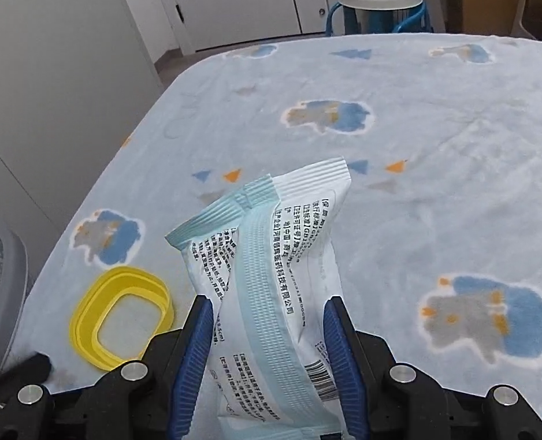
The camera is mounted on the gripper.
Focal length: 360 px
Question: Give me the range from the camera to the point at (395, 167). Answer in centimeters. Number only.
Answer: 25.9

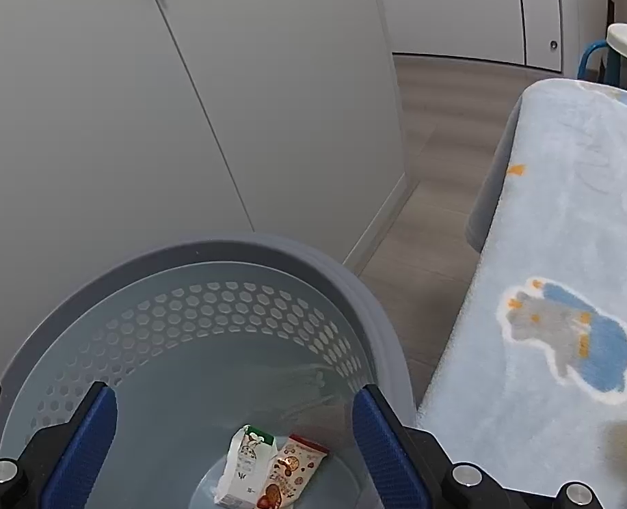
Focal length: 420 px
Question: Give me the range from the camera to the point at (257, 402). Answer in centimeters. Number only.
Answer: 38.5

